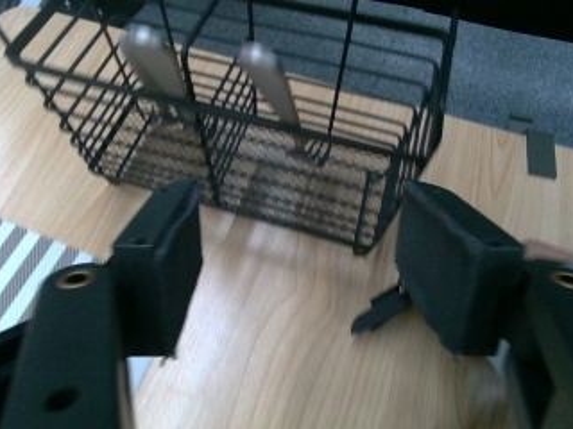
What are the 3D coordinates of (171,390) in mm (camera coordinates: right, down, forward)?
(-70, 106, 231)

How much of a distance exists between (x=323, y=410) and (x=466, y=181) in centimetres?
19.9

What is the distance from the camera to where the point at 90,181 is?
0.296 metres

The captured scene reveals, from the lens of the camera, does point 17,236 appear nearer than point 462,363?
No

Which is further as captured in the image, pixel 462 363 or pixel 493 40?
pixel 493 40

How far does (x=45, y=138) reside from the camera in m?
0.314

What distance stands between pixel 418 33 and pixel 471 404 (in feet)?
0.694

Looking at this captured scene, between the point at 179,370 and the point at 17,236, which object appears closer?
the point at 179,370

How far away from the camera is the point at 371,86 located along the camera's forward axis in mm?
1215

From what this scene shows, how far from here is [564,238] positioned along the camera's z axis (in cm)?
28.3

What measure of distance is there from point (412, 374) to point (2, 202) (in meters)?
0.314

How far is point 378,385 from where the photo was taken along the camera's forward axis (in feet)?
0.774

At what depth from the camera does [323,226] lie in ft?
0.923

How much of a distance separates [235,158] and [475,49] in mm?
1365

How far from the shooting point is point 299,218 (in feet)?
0.929

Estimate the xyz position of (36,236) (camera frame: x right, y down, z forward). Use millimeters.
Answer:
(-180, 16, 274)

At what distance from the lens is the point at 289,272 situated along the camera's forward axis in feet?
0.873
